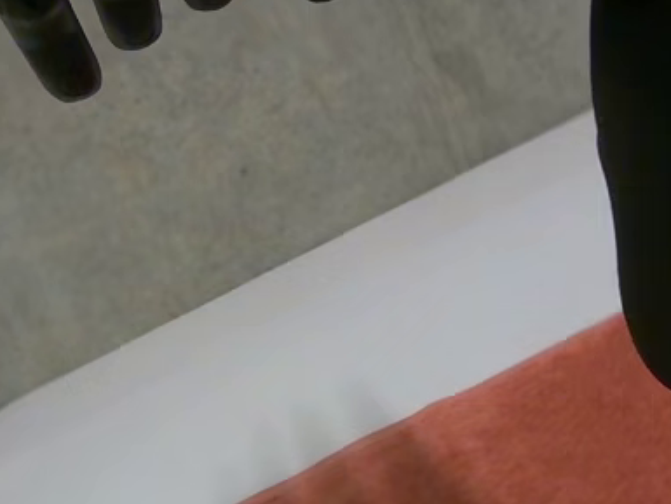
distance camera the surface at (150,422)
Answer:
I'd estimate 475 mm.
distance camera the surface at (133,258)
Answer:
I'd estimate 668 mm.
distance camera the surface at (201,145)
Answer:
I'd estimate 658 mm.
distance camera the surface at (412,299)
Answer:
I'd estimate 477 mm.
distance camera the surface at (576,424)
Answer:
I'd estimate 285 mm.
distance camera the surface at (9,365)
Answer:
I'd estimate 667 mm.
